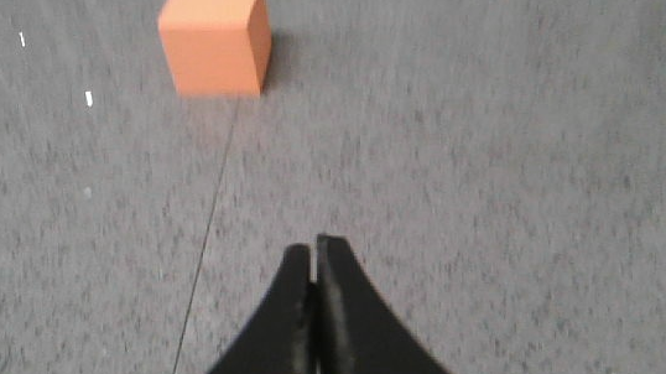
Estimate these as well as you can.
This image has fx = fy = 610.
Q1. Is the gripper to the left of the orange cube at (216,35) in the image?
A. No B. Yes
A1. A

Q2. Estimate the camera's range to the orange cube at (216,35).
A. 48.7 inches B. 27.6 inches C. 85.9 inches D. 15.6 inches
A2. D

